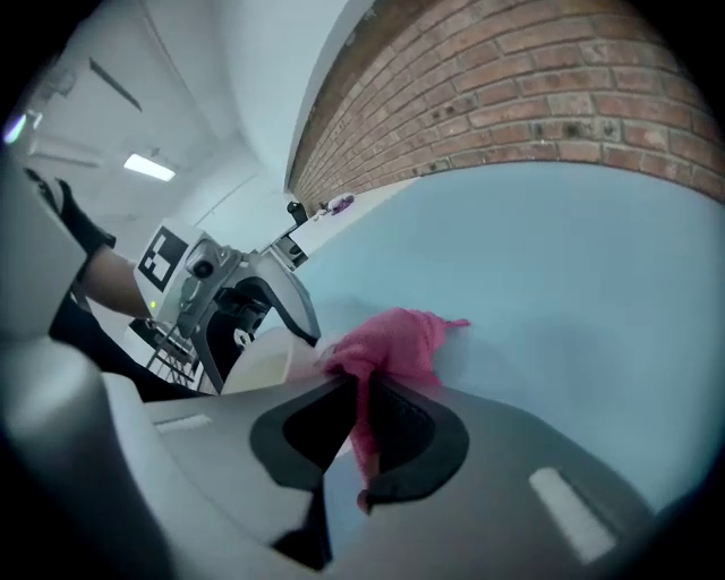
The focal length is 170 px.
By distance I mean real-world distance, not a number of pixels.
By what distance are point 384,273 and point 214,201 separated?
4053mm

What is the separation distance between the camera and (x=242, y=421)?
0.040 metres

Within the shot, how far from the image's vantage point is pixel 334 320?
0.251 meters

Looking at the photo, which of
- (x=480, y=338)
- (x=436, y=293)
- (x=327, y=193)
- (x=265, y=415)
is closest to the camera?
(x=265, y=415)

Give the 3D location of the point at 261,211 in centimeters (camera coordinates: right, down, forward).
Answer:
(-199.8, -148.1, 284.8)

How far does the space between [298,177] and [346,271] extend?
235.6 centimetres

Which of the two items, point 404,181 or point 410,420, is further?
point 404,181

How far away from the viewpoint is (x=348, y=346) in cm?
11.1

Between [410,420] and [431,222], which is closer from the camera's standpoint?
[410,420]

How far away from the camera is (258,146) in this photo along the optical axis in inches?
68.16

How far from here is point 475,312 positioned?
14.3 cm

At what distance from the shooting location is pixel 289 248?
320.3cm

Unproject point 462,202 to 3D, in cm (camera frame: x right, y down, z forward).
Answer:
(20.8, -18.1, 31.0)

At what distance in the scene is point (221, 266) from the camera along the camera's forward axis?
0.124 meters

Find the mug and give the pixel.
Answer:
(259, 360)

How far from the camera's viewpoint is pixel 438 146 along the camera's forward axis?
0.484 m

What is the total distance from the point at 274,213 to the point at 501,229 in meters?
3.616

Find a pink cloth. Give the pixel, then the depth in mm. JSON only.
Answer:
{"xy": [390, 351], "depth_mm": 105}

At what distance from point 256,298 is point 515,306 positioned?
0.239 meters
